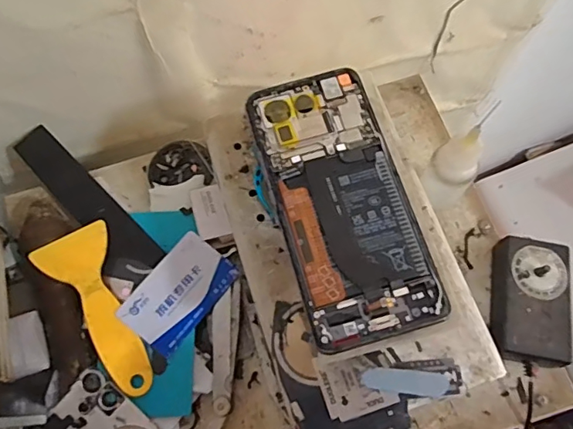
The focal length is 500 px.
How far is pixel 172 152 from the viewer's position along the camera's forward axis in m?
0.46

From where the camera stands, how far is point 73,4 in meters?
0.37

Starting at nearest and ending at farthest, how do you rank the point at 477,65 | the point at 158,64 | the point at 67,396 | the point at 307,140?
1. the point at 307,140
2. the point at 67,396
3. the point at 158,64
4. the point at 477,65

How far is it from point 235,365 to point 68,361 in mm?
125

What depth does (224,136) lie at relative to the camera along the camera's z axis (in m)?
0.38

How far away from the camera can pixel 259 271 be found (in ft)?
1.12

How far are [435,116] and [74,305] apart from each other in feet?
1.14

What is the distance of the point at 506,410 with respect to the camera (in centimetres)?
37.4

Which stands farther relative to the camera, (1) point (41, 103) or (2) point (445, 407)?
(1) point (41, 103)

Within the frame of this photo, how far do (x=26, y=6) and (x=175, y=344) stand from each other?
26.8 centimetres

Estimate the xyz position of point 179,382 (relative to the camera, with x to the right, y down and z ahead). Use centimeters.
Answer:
(-8.0, 12.6, 37.8)

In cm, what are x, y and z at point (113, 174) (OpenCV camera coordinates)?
(-15.6, -3.6, 45.3)

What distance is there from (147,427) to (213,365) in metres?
0.06

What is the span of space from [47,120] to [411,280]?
1.237 ft

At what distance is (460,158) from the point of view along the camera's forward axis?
0.35 meters

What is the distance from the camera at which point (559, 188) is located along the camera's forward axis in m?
0.90

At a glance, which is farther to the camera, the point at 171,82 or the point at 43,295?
the point at 171,82

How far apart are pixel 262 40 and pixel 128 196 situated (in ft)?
0.61

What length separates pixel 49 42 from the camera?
15.51 inches

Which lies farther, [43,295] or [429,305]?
[43,295]

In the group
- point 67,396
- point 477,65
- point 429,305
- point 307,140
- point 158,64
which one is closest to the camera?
point 429,305

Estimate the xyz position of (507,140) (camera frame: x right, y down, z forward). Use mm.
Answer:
(446, -150, 1017)

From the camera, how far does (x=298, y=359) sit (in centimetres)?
31.6
